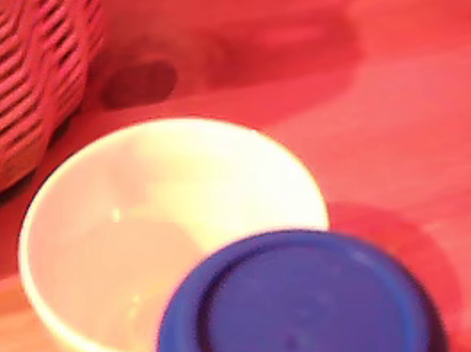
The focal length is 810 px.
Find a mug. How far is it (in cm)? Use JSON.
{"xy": [119, 237], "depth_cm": 25.6}
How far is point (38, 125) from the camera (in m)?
0.29
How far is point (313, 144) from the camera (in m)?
0.34
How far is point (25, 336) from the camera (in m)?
0.28
